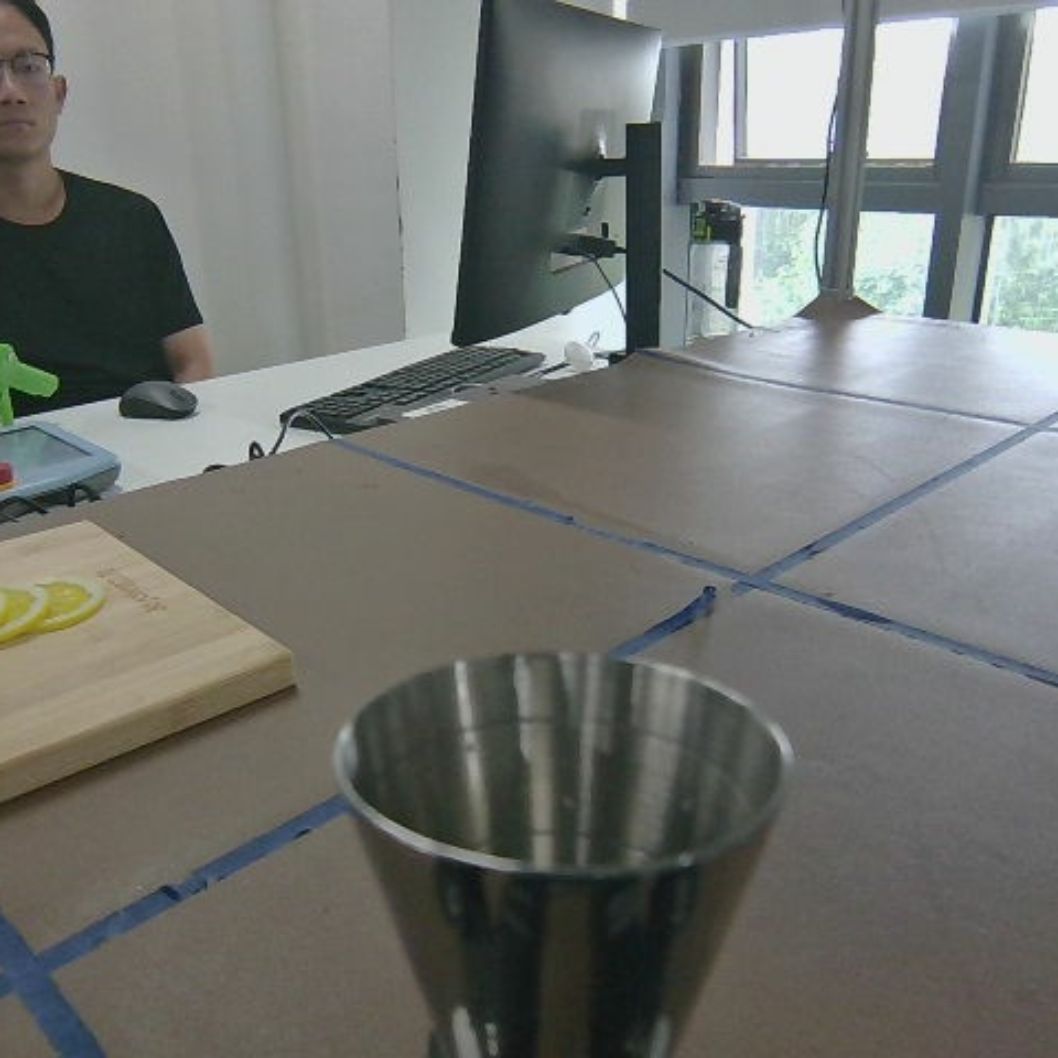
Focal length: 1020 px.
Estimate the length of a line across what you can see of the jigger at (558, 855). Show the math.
Real span: about 5.6 cm
Opposite edges: (369, 855), (757, 855)
Apparent span = 757 - 369 = 388 px
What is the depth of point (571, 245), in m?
1.157
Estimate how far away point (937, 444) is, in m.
0.779
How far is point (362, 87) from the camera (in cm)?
231.9
